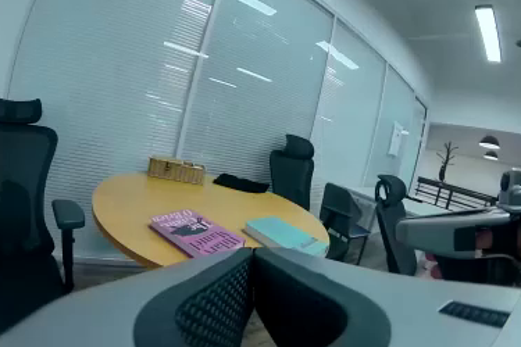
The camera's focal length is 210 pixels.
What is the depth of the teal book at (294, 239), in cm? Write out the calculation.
Physical size ≈ 26.4 cm
Opposite edges: (246, 223), (325, 250)
Size in pixels = √((325 - 246)² + (250 - 223)²) = 83 px
Depth = focal length × physical size / size in pixels = 210 × 26.4 / 83 = 66.8 cm
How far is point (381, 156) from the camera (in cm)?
252.5
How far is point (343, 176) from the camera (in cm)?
211.8
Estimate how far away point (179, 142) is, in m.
1.248
